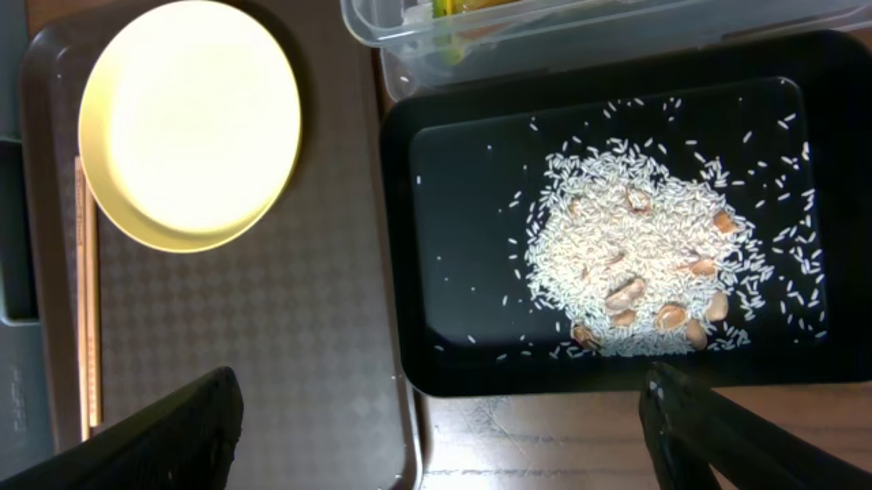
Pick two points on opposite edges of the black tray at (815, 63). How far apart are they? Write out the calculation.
Actual span ≈ 19.0 cm
Edge pixels: (624, 65), (637, 387)
Span in pixels = sqrt((637 - 624)^2 + (387 - 65)^2) = 322 px
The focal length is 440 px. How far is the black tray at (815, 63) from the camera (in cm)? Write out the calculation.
Distance = focal length * actual span / span in pixels = 440 * 19.0 / 322 = 26.0 cm
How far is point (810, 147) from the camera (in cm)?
26.2
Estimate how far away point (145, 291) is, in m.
0.350
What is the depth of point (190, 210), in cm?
33.9
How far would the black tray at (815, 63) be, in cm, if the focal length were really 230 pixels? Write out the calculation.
Distance = focal length * actual span / span in pixels = 230 * 19.0 / 322 = 13.6 cm
